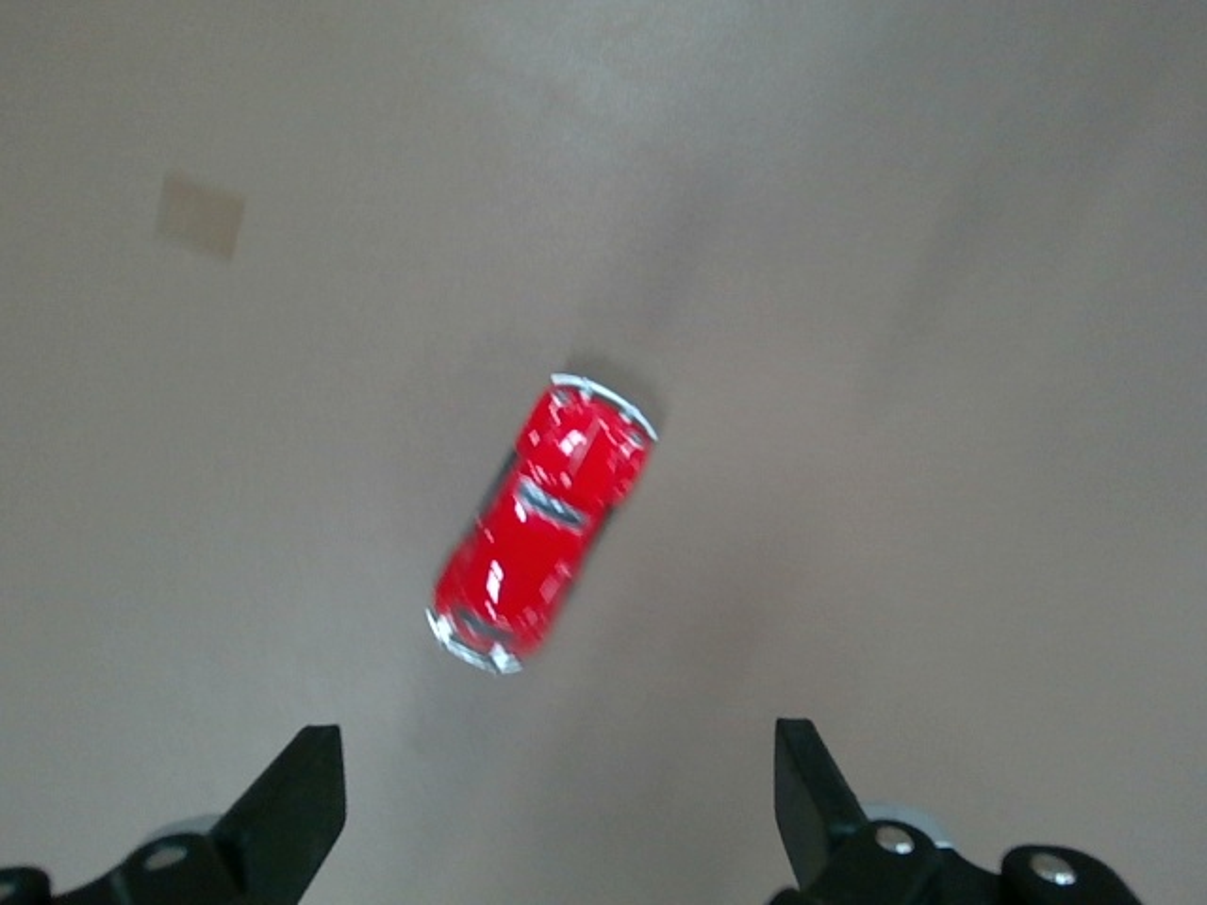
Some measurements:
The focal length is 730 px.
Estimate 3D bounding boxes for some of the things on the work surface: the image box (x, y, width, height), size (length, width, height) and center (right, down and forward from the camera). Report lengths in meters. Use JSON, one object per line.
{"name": "red toy car", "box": [426, 373, 230, 300], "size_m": [0.119, 0.045, 0.022], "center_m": [-0.026, 0.030, 0.272]}

